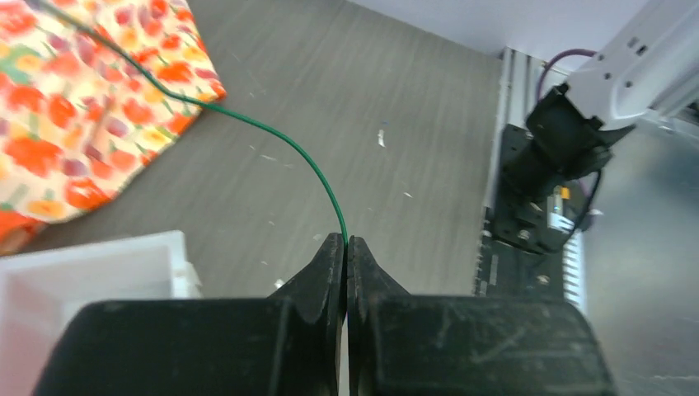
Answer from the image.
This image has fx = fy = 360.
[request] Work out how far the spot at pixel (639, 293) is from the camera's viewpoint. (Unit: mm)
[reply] Roughly 421 millimeters.
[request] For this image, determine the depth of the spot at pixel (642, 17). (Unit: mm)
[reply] Roughly 283 millimeters.
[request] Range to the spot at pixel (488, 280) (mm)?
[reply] Roughly 391 millimeters.
